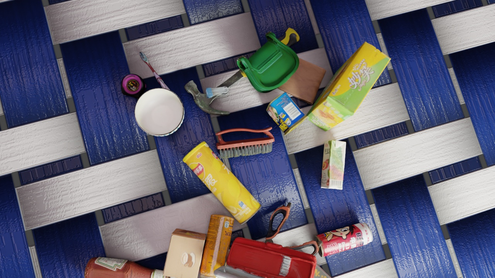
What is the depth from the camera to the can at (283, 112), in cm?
87.9
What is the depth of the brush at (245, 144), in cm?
88.2
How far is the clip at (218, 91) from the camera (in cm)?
88.1
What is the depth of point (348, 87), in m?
0.805
